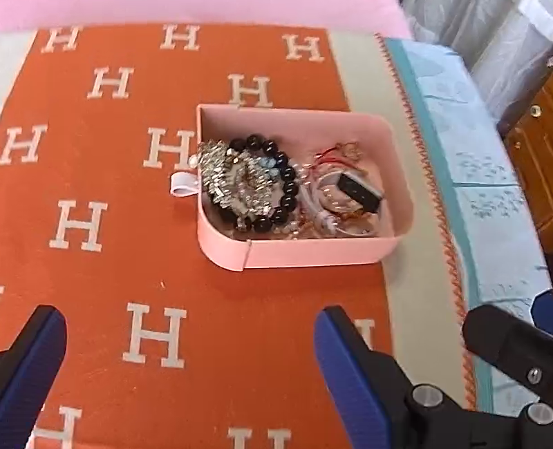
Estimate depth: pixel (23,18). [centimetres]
It's about 63.7cm away.
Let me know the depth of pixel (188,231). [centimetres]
It's about 34.6cm away.
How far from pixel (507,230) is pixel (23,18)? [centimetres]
Best guess: 85.9cm.
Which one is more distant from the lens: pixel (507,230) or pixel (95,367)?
That's pixel (507,230).
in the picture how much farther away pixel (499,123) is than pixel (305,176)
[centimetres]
Approximately 99.5cm.
